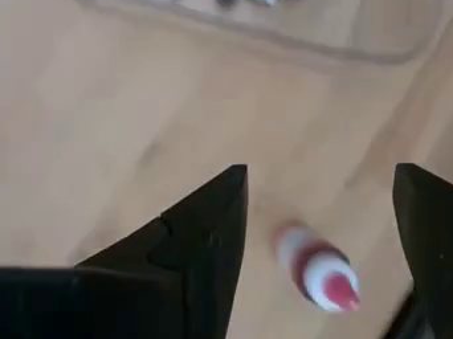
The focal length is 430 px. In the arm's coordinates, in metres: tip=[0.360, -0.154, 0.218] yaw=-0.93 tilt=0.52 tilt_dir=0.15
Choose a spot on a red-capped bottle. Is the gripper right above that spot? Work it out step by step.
Red-capped bottle: pixel (319, 272)
Going straight down, the gripper lands at: (207, 167)
Offset right in the picture ~ 0.052 m
Offset up in the picture ~ -0.056 m
Picture right, in the arm's axes = (cos(yaw), sin(yaw)) = (cos(-0.93), sin(-0.93)) = (0.598, -0.802)
Picture up, in the arm's axes = (-sin(yaw), cos(yaw)) = (0.802, 0.598)
Move = offset right * picture right + offset up * picture up = 0.052 * (0.598, -0.802) + (-0.056) * (0.802, 0.598) = (-0.014, -0.075) m
Goal = tip + move = (0.360, -0.154) + (-0.014, -0.075) = (0.346, -0.229) m
Distance to move = sqrt((-0.014)**2 + (-0.075)**2) = 0.076 m
Lined up (within 0.02 m)? 0.076 >= 0.02, so no
